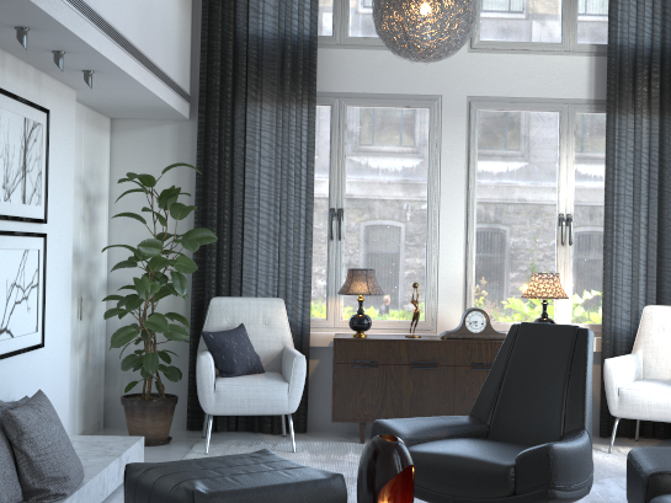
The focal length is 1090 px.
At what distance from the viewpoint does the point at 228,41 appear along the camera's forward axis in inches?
260

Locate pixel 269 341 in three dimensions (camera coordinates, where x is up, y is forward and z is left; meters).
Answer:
(-0.53, 6.46, 0.39)

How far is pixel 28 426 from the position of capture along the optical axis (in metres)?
4.12

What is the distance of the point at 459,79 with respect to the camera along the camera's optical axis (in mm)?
6712

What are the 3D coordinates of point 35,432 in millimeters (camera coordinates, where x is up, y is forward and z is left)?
(-671, 4137, 1110)

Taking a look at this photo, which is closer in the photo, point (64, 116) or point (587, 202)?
point (64, 116)

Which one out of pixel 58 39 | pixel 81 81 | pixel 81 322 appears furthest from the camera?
pixel 81 322

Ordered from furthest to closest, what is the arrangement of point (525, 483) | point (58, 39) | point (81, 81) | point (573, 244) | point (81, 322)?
1. point (573, 244)
2. point (81, 322)
3. point (81, 81)
4. point (58, 39)
5. point (525, 483)

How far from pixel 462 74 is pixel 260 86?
1242mm

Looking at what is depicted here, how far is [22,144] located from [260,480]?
2022mm

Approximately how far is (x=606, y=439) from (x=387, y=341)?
1.51 m

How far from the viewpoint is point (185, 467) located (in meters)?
3.65

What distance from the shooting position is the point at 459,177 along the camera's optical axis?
6714 millimetres

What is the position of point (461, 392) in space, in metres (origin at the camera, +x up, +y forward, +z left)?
(-0.81, 6.22, -0.72)

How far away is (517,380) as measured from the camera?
4.49m

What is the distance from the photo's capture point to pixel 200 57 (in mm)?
6664

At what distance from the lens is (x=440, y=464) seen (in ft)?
13.1

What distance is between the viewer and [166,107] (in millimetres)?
6171

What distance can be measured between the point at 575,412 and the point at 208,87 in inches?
132

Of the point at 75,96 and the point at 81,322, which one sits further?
the point at 81,322

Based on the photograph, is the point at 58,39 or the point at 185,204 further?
the point at 185,204

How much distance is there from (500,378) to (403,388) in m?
1.73

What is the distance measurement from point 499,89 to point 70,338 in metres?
2.94
